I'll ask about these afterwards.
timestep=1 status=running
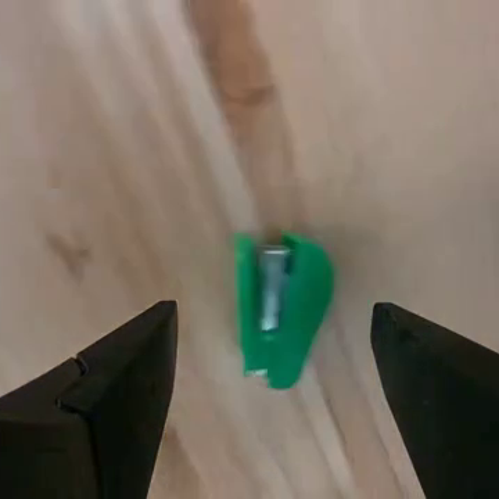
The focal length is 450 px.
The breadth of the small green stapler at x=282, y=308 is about 2.3 cm.
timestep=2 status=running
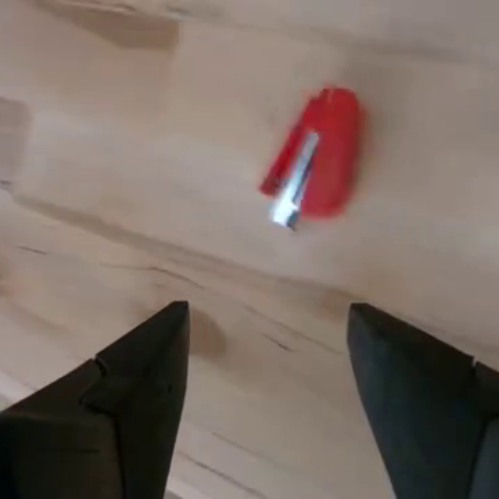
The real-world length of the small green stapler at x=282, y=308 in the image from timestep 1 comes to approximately 4.1 cm.
